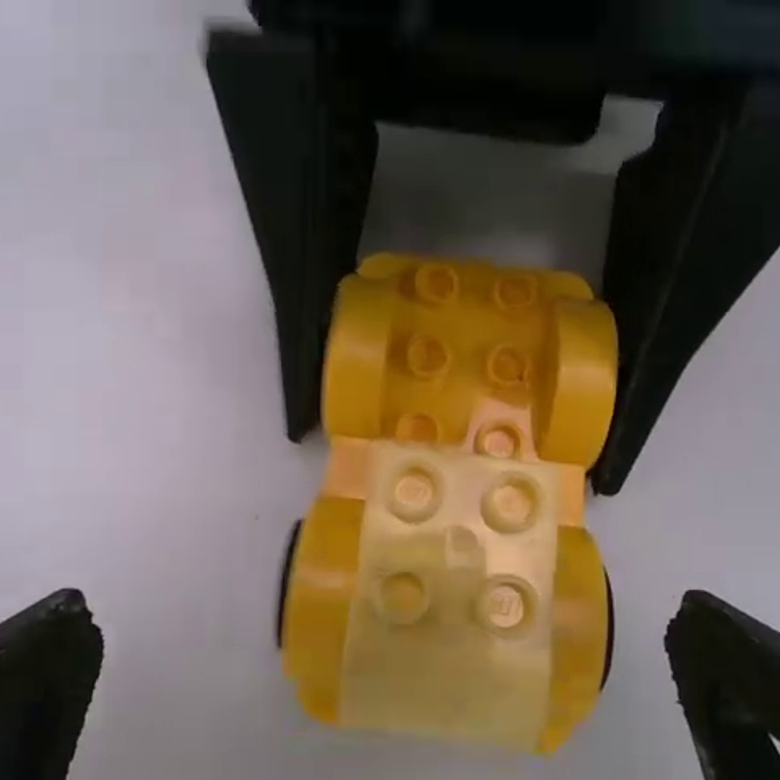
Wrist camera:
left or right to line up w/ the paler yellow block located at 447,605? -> right
